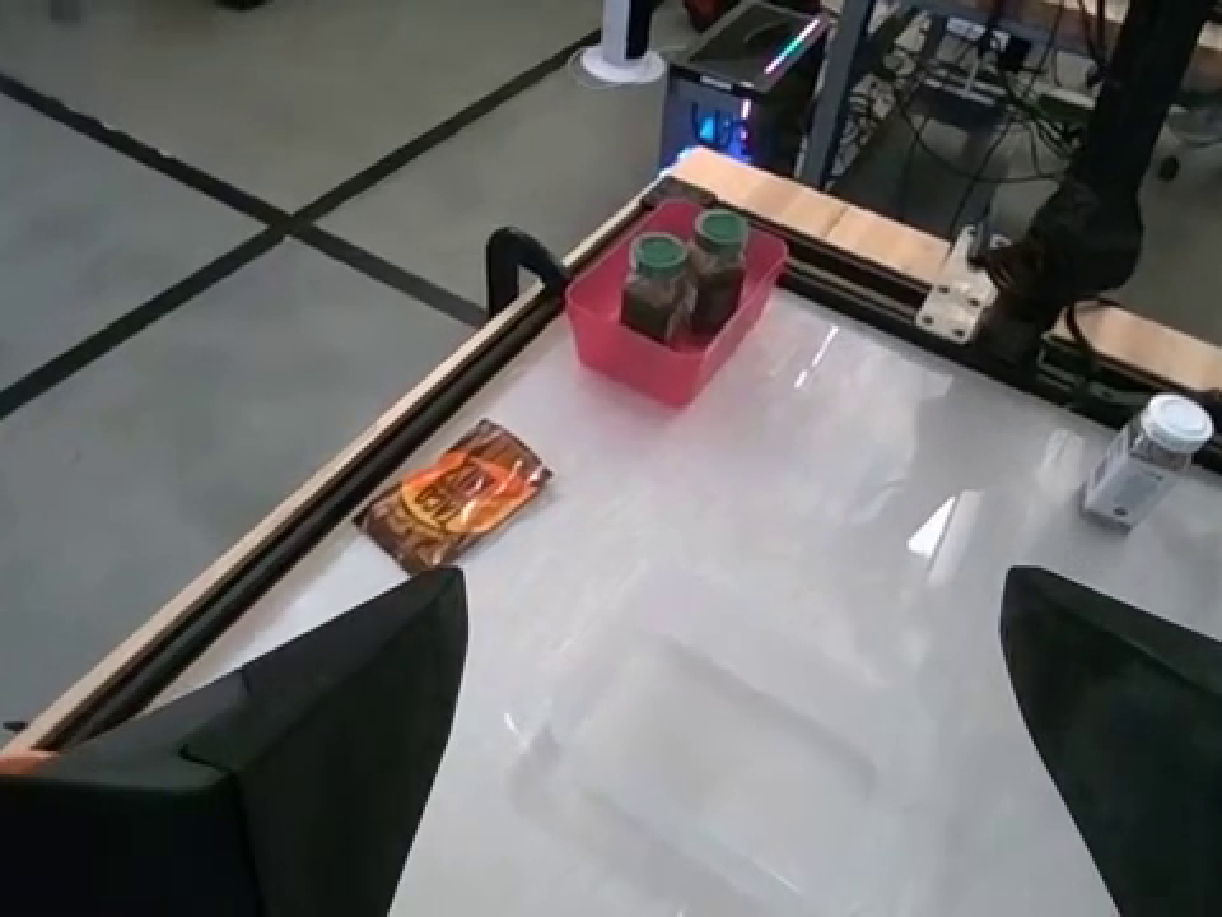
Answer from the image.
Question: Looking from the camera, should the label 'the white-lidded spice jar at (1157, 444) is on the right of the green-lidded jar at (658, 255)' be rejected?
A: yes
B: no
Answer: B

Question: Which side of the green-lidded jar at (658, 255) needs a block so the white-lidded spice jar at (1157, 444) can't slide sideways into it, right or left, from the camera's view?
A: left
B: right
Answer: B

